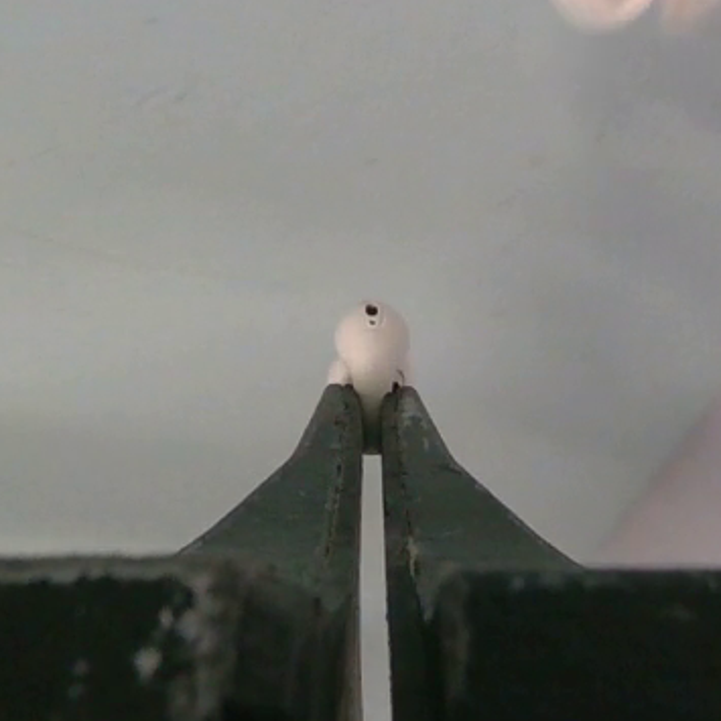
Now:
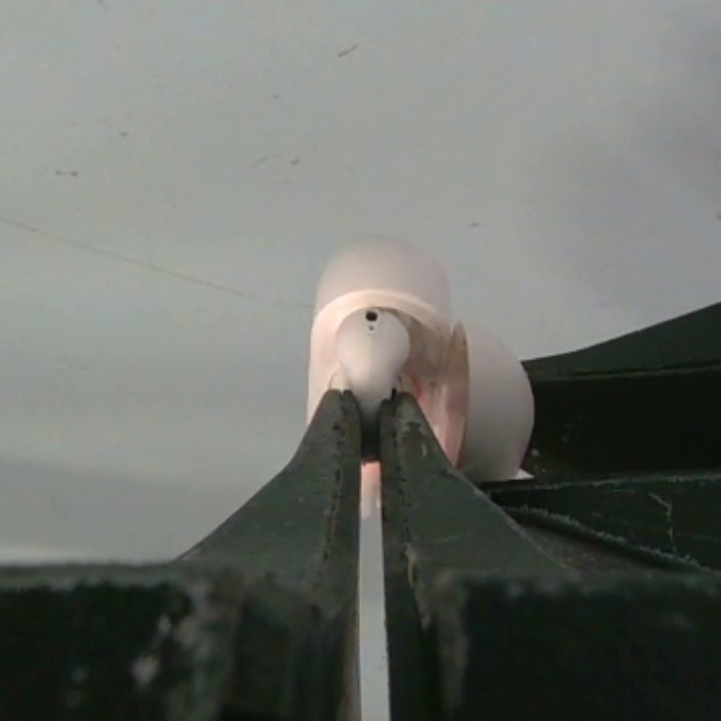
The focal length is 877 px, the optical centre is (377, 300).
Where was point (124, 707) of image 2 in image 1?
on the gripper
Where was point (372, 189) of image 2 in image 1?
[264, 126]
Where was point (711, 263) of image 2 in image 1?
[603, 191]
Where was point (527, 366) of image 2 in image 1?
moved
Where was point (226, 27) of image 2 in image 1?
out of view
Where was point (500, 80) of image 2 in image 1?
out of view
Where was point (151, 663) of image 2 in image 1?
on the gripper
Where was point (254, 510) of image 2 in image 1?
on the gripper
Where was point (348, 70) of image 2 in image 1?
out of view
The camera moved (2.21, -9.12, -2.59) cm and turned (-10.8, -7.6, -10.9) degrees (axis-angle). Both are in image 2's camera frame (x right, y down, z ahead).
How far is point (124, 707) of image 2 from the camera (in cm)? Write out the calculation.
Same point in image 1: it moves with the camera, so can't triangulate
Depth by eye: about 3.1 cm
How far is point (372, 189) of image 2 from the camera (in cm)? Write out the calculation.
Same point in image 1: (264, 126)
Lens distortion: small
Corrected for the turn = (264, 126) rotated by (10.8, 7.6, 10.9) degrees = (430, -61)
Parallax in y = -61 - 189 = -250 px
Pixels from centre = -61 - 300 = -361 px
Depth = (focal length * move down - pixels from centre * move ahead) / parallax = (877 * (-9.12) - (-361) * (-2.59)) / (-250) = (-7998.24 - 934.99) / (-250) = -8933.23 / (-250) = 35.7 cm
